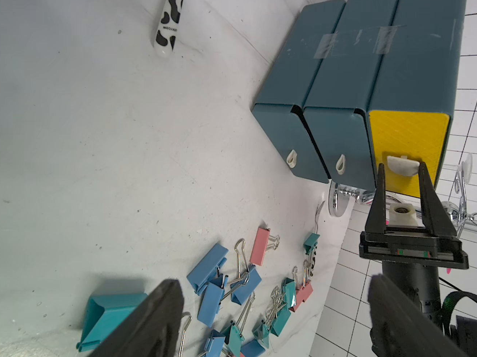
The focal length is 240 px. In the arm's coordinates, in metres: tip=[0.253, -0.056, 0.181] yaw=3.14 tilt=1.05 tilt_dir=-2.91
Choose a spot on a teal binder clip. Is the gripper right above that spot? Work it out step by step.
Teal binder clip: at (107, 311)
Going straight down, the gripper lands at: (73, 191)
Error right in the image: about -0.004 m
Error up in the image: about -0.087 m
Image right, in the arm's axes = (cos(yaw), sin(yaw)) = (cos(3.14), sin(3.14)) = (-1.000, 0.002)
Image up, in the arm's axes = (-sin(yaw), cos(yaw)) = (-0.002, -1.000)
Move = error right * image right + error up * image up = -0.004 * (-1.000, 0.002) + (-0.087) * (-0.002, -1.000) = (0.004, 0.087) m
Goal = tip + move = (0.253, -0.056) + (0.004, 0.087) = (0.257, 0.031) m
Length of the move = sqrt(0.004^2 + 0.087^2) = 0.087 m
Lined up (within 0.02 m)? 0.087 >= 0.02, so no
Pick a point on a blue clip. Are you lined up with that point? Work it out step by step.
Blue clip: at (214, 260)
Going straight down, the gripper lands at: (73, 191)
Error right in the image: about 0.114 m
Error up in the image: about -0.127 m
Image right, in the arm's axes = (cos(yaw), sin(yaw)) = (cos(3.14), sin(3.14)) = (-1.000, 0.002)
Image up, in the arm's axes = (-sin(yaw), cos(yaw)) = (-0.002, -1.000)
Move = error right * image right + error up * image up = 0.114 * (-1.000, 0.002) + (-0.127) * (-0.002, -1.000) = (-0.114, 0.127) m
Goal = tip + move = (0.253, -0.056) + (-0.114, 0.127) = (0.139, 0.071) m
Length of the move = sqrt((-0.114)^2 + 0.127^2) = 0.171 m
Lined up (within 0.02 m)? 0.171 >= 0.02, so no
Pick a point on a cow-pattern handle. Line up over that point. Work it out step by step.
Cow-pattern handle: at (168, 26)
Going straight down, the gripper lands at: (73, 191)
Error right in the image: about 0.083 m
Error up in the image: about 0.113 m
Image right, in the arm's axes = (cos(yaw), sin(yaw)) = (cos(3.14), sin(3.14)) = (-1.000, 0.002)
Image up, in the arm's axes = (-sin(yaw), cos(yaw)) = (-0.002, -1.000)
Move = error right * image right + error up * image up = 0.083 * (-1.000, 0.002) + 0.113 * (-0.002, -1.000) = (-0.083, -0.113) m
Goal = tip + move = (0.253, -0.056) + (-0.083, -0.113) = (0.170, -0.169) m
Length of the move = sqrt((-0.083)^2 + (-0.113)^2) = 0.140 m
Lined up before moving (within 0.02 m)? 0.140 >= 0.02, so no
